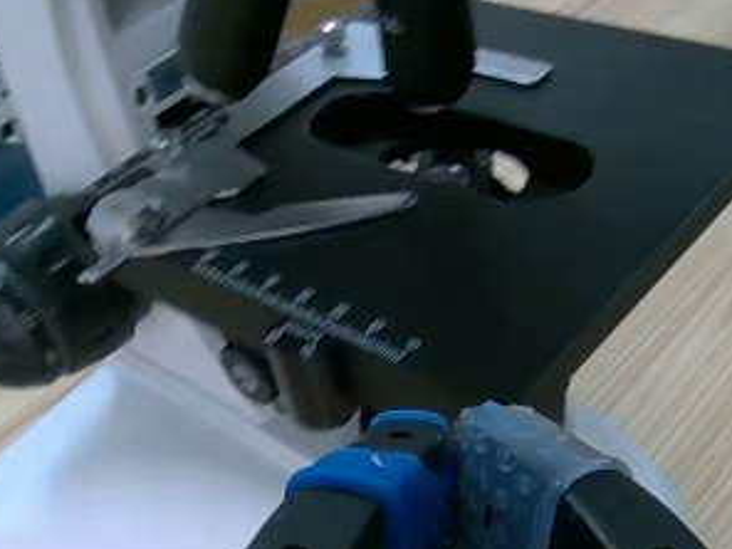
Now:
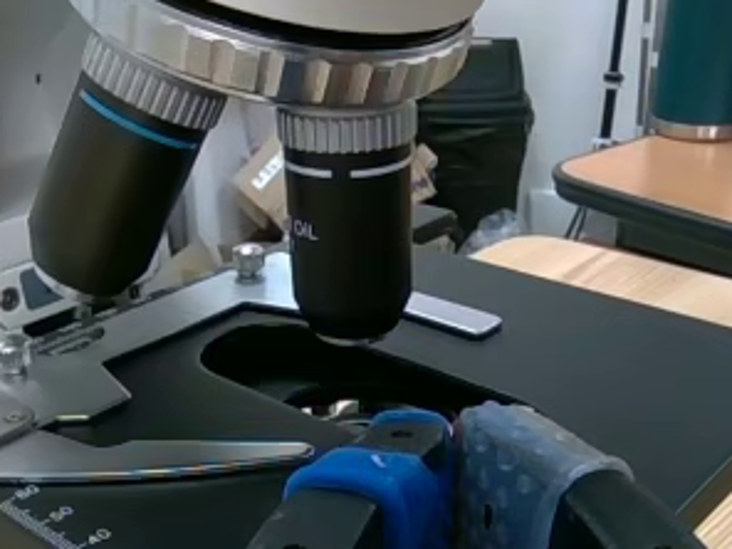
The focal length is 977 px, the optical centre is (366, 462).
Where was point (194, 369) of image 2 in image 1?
[307, 141]
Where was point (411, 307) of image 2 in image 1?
[477, 67]
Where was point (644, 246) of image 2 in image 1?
out of view
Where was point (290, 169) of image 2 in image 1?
out of view
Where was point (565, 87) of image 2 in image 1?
out of view
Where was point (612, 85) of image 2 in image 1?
out of view
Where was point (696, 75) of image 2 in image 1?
out of view
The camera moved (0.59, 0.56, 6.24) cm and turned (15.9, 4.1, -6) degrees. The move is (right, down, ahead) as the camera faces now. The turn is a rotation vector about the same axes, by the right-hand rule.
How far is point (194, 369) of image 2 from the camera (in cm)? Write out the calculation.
In image 1: (307, 141)
Lens distortion: small
With the camera's turn undone = (307, 141) rotated by (-15.9, -4.1, 6) degrees = (259, 414)
Parallax in x = 259 - 194 = 65 px
Pixels from centre = 259 - 366 = -107 px
Depth = (focal length * move right - pixels from centre * move ahead) / parallax = (977 * 0.59 - (-107) * 6.24) / 65 = (576.43 - (-667.68)) / 65 = 1244.11 / 65 = 19.1 cm
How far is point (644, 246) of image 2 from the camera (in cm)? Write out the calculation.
In image 1: out of view, so can't triangulate
Depth ≈ 82.9 cm
